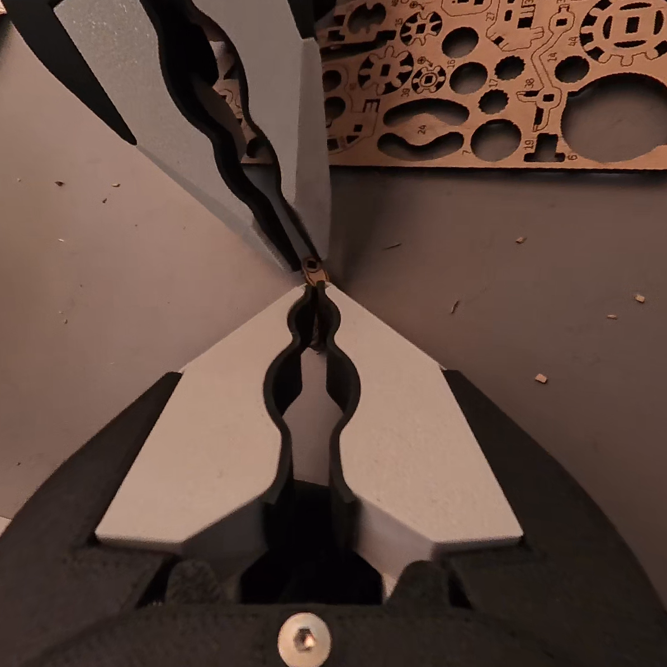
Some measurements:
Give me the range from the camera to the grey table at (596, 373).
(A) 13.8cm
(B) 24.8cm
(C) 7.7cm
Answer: (A)
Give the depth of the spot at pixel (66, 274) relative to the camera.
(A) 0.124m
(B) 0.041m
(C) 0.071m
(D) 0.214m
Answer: (D)
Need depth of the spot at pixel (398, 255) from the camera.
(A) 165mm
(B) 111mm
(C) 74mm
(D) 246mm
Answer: (A)
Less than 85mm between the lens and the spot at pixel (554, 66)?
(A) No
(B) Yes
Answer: (A)
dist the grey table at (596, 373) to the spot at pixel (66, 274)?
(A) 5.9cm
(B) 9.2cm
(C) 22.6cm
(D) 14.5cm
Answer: (C)
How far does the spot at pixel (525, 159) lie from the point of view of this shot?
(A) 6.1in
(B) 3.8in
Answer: (A)
